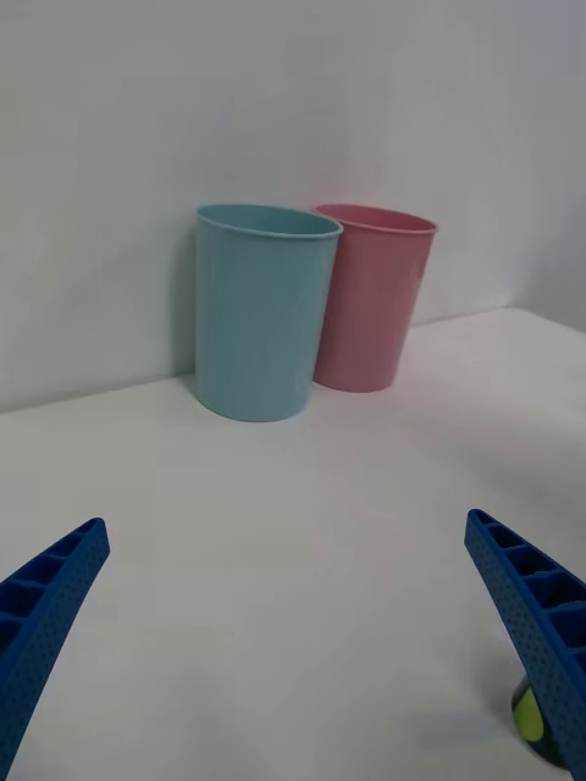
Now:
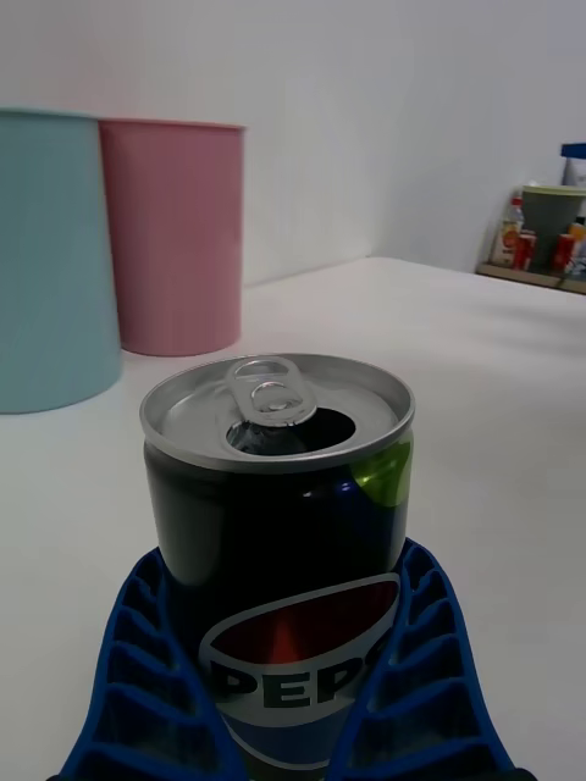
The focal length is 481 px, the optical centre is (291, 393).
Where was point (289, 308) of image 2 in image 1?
[435, 356]
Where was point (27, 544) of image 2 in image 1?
[269, 519]
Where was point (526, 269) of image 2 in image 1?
out of view
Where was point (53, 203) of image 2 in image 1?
[305, 290]
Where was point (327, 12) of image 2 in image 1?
[519, 104]
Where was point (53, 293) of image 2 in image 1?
[289, 347]
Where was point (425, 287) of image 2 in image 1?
[560, 352]
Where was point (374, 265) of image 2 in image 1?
[513, 318]
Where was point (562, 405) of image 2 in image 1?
out of view
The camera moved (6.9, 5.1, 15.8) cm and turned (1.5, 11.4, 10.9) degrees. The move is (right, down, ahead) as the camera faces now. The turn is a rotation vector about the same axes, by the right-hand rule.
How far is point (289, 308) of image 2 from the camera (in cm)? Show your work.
In image 1: (435, 356)
Lens distortion: small
Corrected for the turn = (435, 356) rotated by (-1.5, -11.4, -10.9) degrees = (328, 353)
Shift in y = 353 - 308 = 45 px
Pixels from centre = 353 - 393 = -40 px
Depth = (focal length · move down - pixels from centre · move ahead) / shift = (481 · 5.1 - (-40) · 15.8) / 45 = (2453.1 - (-632)) / 45 = 3085.1 / 45 = 68.6 cm
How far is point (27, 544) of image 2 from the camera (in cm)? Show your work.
In image 1: (269, 519)
Lens distortion: small
Corrected for the turn = (269, 519) rotated by (-1.5, -11.4, -10.9) degrees = (198, 547)
Shift in x = 198 - 27 = 171 px
Pixels from centre = 198 - 291 = -93 px
Depth = (focal length · move right - pixels from centre · move ahead) / shift = (481 · 6.9 - (-93) · 15.8) / 171 = (3318.9 - (-1469.4)) / 171 = 4788.3 / 171 = 28.0 cm
